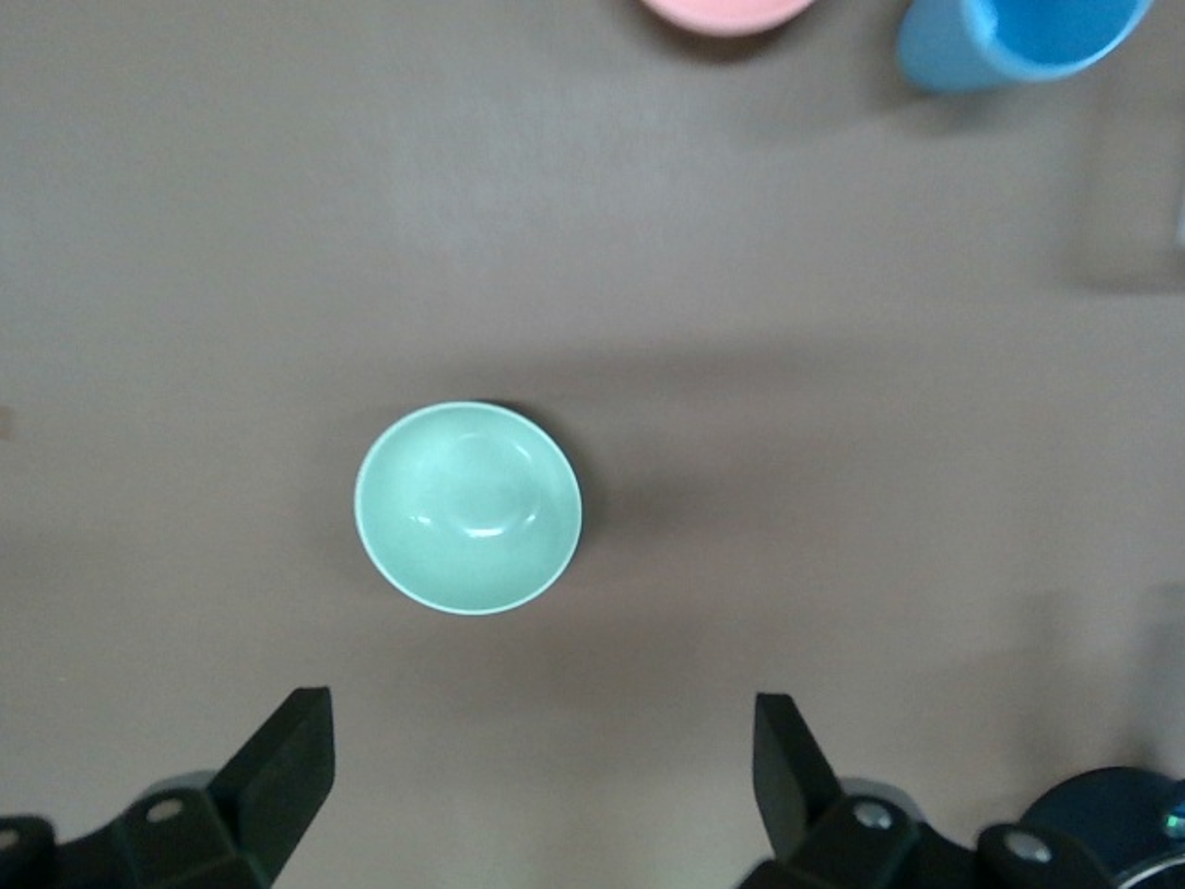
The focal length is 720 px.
Planning a pinch grasp: is the small round pale mint-green bowl located at (471, 508) narrower than the 7.2 centimetres finger gap? Return a boolean. Answer: False
